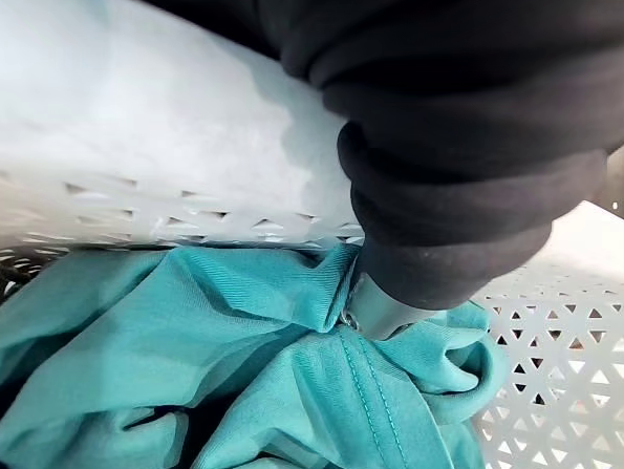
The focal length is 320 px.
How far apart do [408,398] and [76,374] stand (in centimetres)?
10.5

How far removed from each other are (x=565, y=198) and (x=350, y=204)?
0.043 metres

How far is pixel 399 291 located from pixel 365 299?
14 millimetres

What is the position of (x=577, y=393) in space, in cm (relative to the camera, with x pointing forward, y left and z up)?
(15.0, -13.3, -8.0)

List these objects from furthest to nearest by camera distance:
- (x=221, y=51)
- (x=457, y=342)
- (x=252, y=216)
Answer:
1. (x=457, y=342)
2. (x=252, y=216)
3. (x=221, y=51)

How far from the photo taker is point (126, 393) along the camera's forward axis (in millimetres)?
90

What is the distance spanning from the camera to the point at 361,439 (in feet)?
0.363

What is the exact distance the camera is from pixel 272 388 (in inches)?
4.22

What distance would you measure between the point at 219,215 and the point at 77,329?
58 millimetres

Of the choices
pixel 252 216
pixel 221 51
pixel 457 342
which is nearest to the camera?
pixel 221 51

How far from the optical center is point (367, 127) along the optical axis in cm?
5.6

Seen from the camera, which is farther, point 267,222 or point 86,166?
point 267,222

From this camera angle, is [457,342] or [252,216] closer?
[252,216]

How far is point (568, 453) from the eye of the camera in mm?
147

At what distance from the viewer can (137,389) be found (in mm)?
92

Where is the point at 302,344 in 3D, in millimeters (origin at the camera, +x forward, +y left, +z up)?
(113, 3, -40)

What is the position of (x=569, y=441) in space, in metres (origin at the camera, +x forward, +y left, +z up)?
(0.148, -0.128, -0.103)

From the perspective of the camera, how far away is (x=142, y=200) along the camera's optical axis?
0.074 meters

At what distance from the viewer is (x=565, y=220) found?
8.6 cm

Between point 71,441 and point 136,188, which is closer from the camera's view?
point 136,188

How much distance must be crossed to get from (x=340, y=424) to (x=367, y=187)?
0.300ft

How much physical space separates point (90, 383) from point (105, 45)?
0.084 metres

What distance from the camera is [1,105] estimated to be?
0.160 ft
